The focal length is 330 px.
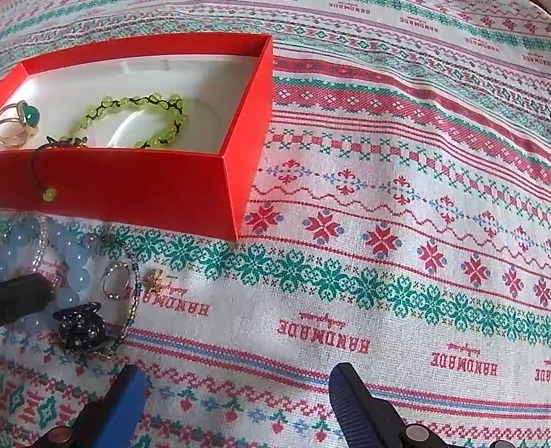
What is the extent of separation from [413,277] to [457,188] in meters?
0.069

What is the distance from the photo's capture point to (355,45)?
0.798 ft

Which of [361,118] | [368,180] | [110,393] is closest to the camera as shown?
[110,393]

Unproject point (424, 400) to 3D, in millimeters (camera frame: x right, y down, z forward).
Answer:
(68, 72, 117)

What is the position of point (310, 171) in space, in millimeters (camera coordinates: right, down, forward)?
(18, -27, 169)

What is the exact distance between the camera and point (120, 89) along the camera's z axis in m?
0.158

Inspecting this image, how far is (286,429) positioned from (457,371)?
82 millimetres

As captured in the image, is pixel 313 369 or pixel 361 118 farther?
pixel 361 118

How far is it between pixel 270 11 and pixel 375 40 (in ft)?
0.321

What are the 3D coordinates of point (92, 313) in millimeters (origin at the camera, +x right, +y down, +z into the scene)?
(-81, 37, 125)

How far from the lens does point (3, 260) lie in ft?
0.467

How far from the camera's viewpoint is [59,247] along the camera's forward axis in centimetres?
14.8

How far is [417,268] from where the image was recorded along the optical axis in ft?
0.474

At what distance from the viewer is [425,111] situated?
193 mm

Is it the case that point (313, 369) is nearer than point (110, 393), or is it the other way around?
point (110, 393)

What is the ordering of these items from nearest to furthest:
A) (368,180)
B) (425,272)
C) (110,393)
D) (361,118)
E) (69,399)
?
(110,393) < (69,399) < (425,272) < (368,180) < (361,118)

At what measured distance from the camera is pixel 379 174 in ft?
0.554

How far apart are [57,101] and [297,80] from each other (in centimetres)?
15.3

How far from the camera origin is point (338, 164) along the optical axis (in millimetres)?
174

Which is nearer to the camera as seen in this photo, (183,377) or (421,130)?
(183,377)

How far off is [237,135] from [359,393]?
3.74 inches

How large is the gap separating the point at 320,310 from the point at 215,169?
7.3cm

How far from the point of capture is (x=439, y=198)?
166mm
